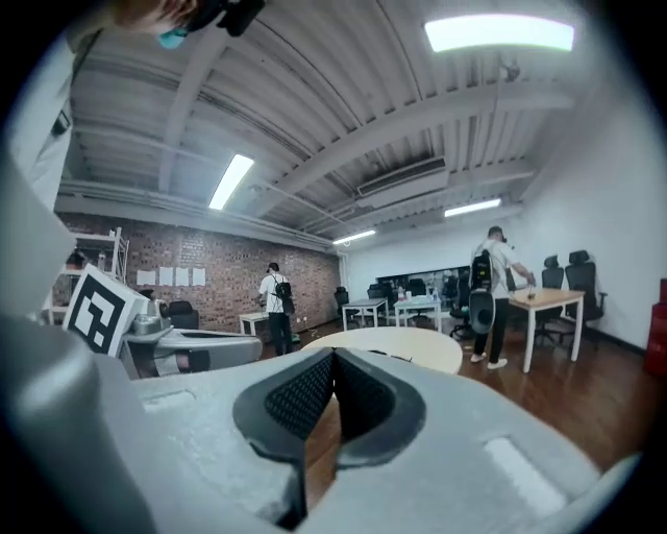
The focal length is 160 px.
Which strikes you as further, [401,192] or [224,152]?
[401,192]

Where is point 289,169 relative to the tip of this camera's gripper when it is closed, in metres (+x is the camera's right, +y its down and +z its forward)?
(-0.717, -1.624, 2.043)

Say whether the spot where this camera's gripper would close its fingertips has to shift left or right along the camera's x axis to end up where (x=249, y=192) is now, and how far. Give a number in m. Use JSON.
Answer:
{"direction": "left", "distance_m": 1.543}

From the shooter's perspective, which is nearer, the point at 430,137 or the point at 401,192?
the point at 430,137

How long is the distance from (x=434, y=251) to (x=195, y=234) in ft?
18.766

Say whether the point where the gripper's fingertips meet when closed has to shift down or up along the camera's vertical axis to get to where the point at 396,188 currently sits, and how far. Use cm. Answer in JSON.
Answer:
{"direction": "up", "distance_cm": 142.7}

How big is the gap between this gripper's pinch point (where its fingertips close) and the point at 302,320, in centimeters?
430.7

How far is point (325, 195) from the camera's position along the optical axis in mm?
3018

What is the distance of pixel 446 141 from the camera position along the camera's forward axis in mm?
1622

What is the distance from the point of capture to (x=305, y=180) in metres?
2.072

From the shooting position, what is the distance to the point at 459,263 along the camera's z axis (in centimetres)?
379.5

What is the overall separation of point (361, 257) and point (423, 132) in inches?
163.24

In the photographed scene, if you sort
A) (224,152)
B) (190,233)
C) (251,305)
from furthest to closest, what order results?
1. (251,305)
2. (190,233)
3. (224,152)

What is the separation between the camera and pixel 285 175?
227.8cm

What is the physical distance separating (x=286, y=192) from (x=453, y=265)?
456.1cm

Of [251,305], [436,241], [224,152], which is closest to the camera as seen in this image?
[224,152]

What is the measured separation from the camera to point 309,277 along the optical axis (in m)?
4.561

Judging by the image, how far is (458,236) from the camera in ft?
12.254

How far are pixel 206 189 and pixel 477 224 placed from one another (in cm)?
622.8

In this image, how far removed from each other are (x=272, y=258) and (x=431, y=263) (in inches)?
172.68

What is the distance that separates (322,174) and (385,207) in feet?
5.319

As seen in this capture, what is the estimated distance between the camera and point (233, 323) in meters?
2.656

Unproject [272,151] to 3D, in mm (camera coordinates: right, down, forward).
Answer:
(-856, -1609, 1753)

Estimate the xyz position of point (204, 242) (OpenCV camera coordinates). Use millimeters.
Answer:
(-2401, -519, 2382)

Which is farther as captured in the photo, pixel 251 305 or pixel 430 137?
pixel 251 305

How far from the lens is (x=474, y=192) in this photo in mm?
2862

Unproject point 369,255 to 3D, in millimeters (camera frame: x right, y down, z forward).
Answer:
(1141, -538, 5289)
